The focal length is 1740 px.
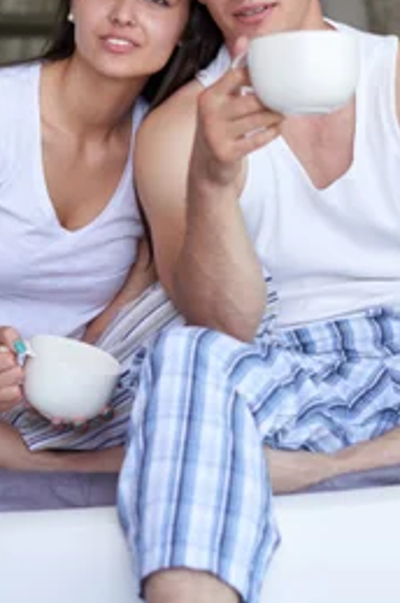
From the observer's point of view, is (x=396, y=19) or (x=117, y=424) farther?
(x=396, y=19)

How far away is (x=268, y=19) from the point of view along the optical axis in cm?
235

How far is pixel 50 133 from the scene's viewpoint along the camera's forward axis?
2.59 m

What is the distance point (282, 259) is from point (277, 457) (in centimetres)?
37

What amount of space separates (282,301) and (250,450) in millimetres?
556

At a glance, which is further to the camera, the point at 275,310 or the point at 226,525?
the point at 275,310

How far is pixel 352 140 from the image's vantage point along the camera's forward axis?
2284 mm

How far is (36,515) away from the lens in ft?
5.79

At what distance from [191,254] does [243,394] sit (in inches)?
12.7

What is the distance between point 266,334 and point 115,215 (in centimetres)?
44

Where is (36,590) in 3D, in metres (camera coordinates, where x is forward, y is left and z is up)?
(1.73, 0.16, -0.29)

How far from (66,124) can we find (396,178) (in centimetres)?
58

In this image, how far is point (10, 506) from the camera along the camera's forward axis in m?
1.95

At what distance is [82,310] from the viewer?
2.63 metres

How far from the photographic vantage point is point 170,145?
7.65 feet

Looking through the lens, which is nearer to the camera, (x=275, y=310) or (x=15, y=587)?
(x=15, y=587)

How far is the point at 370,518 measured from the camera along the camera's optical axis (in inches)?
67.7

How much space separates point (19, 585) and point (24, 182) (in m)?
0.92

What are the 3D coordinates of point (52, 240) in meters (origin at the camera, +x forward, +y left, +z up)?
(2.55, 0.22, 0.09)

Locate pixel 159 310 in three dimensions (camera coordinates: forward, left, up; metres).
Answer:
(2.47, 0.06, -0.01)

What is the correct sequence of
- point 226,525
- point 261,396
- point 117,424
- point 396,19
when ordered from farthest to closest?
point 396,19, point 117,424, point 261,396, point 226,525

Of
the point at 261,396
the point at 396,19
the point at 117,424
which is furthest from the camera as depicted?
the point at 396,19

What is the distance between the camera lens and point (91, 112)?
2584 mm
